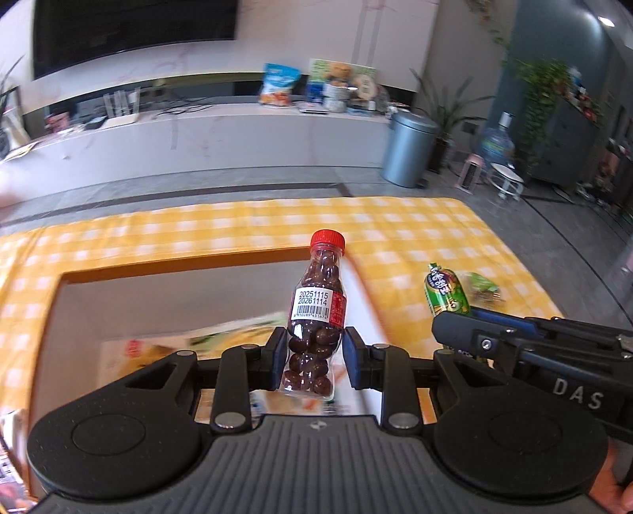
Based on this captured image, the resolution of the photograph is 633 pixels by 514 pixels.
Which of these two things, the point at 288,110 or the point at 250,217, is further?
the point at 288,110

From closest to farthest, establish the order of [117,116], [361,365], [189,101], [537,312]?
[361,365], [537,312], [117,116], [189,101]

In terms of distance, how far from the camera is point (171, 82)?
3.930 ft

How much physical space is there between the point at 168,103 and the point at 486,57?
213.9 centimetres

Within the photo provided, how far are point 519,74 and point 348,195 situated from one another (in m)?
1.834

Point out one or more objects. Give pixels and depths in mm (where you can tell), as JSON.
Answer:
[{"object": "orange-rimmed box", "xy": [178, 269], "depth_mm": 247}, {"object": "green pack", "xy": [445, 295]}]

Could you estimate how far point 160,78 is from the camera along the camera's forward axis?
116.1cm

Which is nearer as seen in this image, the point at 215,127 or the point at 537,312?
the point at 537,312

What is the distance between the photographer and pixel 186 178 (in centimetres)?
131.2

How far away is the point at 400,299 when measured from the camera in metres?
0.397

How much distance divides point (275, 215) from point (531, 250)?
59.47 inches

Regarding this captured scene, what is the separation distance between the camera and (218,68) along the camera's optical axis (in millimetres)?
1236

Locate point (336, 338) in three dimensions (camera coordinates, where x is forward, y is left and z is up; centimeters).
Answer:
(14.5, -0.9, -3.6)

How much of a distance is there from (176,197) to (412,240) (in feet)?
3.572

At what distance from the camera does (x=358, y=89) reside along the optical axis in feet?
4.757

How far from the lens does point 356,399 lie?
0.251 meters

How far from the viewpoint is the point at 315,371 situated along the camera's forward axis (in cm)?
13.7

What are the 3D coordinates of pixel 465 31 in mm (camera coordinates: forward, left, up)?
(1338, -988, 1574)
